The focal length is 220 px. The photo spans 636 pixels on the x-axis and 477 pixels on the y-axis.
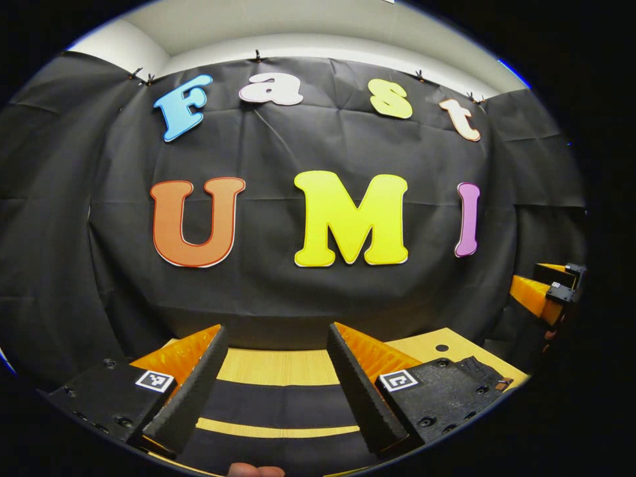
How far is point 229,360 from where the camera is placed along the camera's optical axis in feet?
1.613

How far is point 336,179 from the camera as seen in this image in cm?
57.3

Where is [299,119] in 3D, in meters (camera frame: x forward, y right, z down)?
(0.571, -0.043, -0.426)

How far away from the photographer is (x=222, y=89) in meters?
0.537

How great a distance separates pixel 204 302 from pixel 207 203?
0.323 meters

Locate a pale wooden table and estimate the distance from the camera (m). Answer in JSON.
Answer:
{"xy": [284, 367], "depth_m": 0.499}

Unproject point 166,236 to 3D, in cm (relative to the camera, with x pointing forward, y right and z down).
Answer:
(49.1, -42.6, -0.8)

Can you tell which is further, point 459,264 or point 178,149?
point 459,264

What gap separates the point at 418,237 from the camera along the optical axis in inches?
24.17

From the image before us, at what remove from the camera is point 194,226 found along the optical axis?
0.512m

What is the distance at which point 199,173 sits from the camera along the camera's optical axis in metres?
0.519

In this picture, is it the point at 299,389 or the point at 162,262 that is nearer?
the point at 299,389

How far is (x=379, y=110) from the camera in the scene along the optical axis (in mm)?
622

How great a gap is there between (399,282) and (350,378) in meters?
0.578

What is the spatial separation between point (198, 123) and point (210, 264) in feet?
1.725

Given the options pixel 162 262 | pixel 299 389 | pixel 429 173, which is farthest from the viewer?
pixel 429 173

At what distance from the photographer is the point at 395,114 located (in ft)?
2.092

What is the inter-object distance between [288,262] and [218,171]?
35.7 cm
